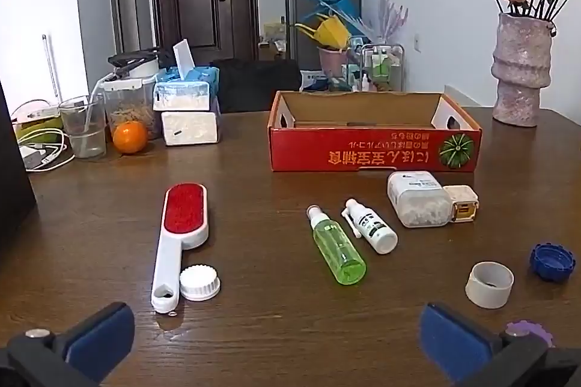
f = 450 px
> With sorted(objs, key=lambda o: o.x), would the blue cap located at (553, 261) appear after or before a detection at the image's centre column?
after
> If the white jar were pulled directly toward the blue cap located at (553, 261), would it move to the left or right in the image?
right
> After rotating the image 360 degrees, is the white jar on the right or left of the white cap located at (199, 281)?
right
